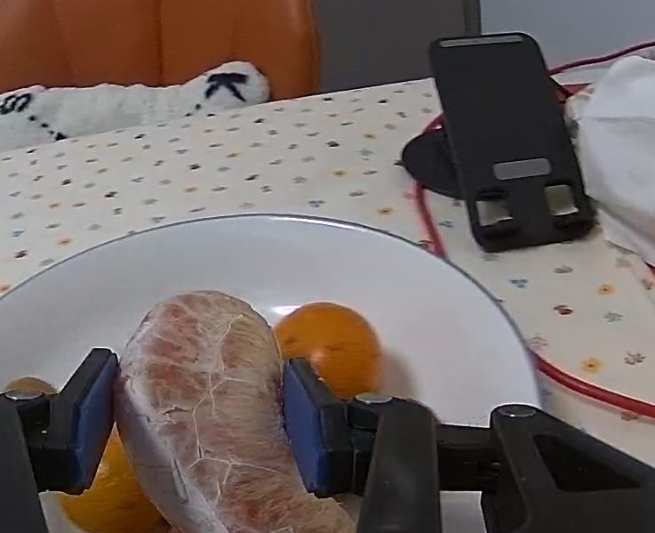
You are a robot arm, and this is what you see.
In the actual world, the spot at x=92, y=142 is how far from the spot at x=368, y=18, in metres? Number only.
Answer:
1.357
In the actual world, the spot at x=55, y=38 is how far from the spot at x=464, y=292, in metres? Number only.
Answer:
0.732
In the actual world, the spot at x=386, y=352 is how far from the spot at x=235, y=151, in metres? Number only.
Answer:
0.229
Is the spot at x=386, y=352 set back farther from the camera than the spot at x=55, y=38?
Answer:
no
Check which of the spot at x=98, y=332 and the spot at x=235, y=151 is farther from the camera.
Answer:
spot at x=235, y=151
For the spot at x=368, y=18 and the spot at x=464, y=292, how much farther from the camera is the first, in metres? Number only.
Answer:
1.445
